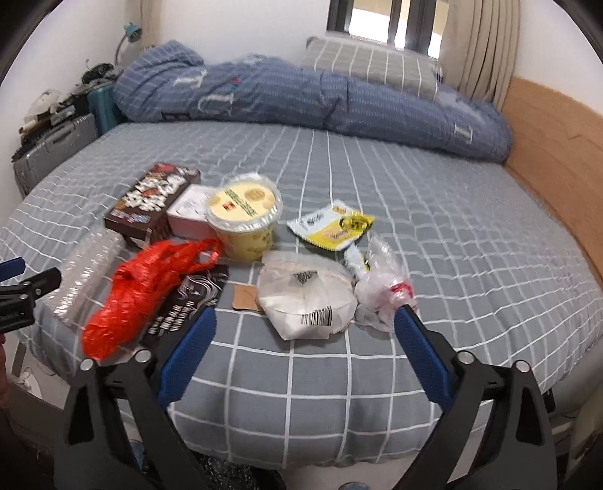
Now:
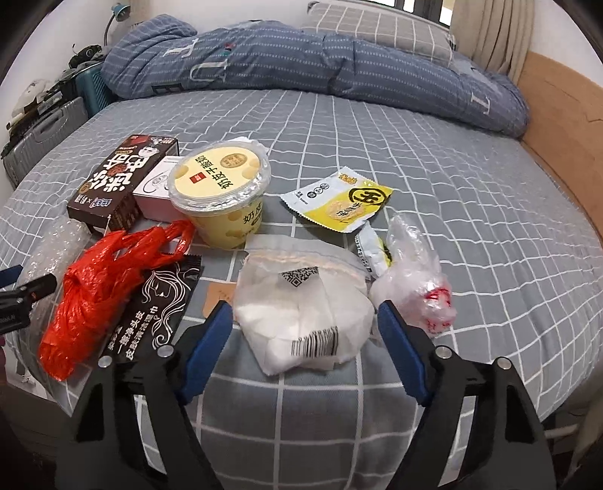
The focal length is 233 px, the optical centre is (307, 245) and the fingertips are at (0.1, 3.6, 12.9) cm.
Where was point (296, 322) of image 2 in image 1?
[303, 306]
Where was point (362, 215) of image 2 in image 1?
[349, 238]
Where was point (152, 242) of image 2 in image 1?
[189, 252]
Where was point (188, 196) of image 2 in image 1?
[223, 219]
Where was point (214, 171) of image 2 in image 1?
[241, 202]
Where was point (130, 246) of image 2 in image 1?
[171, 254]
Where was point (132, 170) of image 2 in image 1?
[165, 194]
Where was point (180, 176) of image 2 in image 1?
[214, 203]
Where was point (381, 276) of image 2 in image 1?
[362, 279]
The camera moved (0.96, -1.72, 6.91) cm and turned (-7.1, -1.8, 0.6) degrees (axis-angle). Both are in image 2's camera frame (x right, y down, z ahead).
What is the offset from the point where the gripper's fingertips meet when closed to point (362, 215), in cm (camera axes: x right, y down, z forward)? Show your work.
Same point in image 1: (349, 238)
Lens distortion: small
Without the rotation = (349, 238) rotated by (7.1, 1.8, -0.6) degrees = (357, 208)
Shift in y = 208 - 215 = -7 px, too small to triangulate
Depth by eye ≈ 21.6 cm
Right of the camera ≈ 5.3 cm
Down from the camera ≈ -2.9 cm
From the fingertips = (right, down, depth) - fingertips = (5.3, -2.9, 21.6) - (0.1, 3.6, 12.9) = (5.2, -6.5, 8.7) cm
Is that point where the fingertips would close? no
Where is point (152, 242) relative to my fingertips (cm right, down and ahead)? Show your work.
Same point in image 1: (189, 252)
Lens distortion: too large to triangulate
Depth by eye ≈ 16.4 cm
Right of the camera ≈ -13.0 cm
Down from the camera ≈ -0.3 cm
From the fingertips = (right, down, depth) - fingertips = (-13.0, -0.3, 16.4) - (0.1, 3.6, 12.9) = (-13.1, -3.9, 3.5) cm
Is that point where the fingertips would close? no
